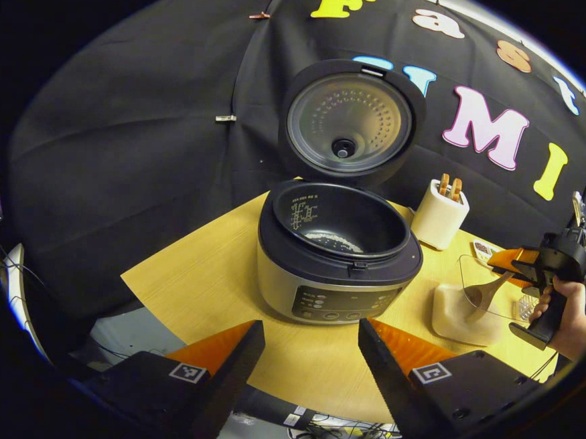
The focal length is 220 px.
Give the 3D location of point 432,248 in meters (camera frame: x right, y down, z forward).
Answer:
(0.392, 0.093, 0.507)

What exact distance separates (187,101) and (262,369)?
938 mm

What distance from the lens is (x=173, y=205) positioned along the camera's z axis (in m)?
0.80

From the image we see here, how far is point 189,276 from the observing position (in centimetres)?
31.7

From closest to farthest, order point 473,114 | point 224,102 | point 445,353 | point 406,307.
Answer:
point 445,353 → point 406,307 → point 473,114 → point 224,102

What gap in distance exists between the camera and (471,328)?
8.24 inches

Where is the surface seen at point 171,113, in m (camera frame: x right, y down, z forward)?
(-0.466, -0.446, 0.605)

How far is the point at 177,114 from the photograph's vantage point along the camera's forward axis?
63.3cm

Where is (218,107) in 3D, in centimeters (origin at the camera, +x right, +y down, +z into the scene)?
(-34.9, -57.3, 80.2)

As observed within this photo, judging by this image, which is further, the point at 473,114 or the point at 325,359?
the point at 473,114

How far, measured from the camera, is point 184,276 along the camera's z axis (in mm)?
313

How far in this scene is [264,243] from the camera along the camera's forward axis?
0.744 ft

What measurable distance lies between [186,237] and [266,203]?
226mm

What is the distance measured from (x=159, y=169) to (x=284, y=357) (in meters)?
0.78

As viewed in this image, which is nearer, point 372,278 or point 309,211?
point 372,278

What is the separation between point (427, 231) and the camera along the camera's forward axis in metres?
0.50

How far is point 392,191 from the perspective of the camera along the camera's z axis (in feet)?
2.60

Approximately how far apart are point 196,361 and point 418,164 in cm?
87.8

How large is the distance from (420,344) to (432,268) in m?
0.44

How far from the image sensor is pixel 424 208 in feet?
1.65

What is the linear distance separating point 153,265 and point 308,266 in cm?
29.0

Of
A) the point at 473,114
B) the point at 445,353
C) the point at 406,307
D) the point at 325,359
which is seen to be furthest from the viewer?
the point at 473,114
